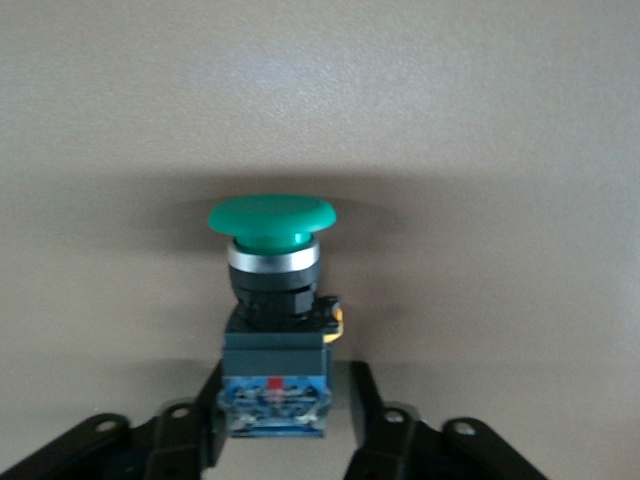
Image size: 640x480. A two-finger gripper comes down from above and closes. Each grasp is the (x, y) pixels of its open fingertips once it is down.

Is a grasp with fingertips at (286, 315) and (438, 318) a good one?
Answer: No

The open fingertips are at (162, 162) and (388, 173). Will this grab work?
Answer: No

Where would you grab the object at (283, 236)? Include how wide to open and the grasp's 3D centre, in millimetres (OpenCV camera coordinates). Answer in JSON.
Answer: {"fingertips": [[207, 309], [371, 299]], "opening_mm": 58, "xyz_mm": [-12, 22, 138]}

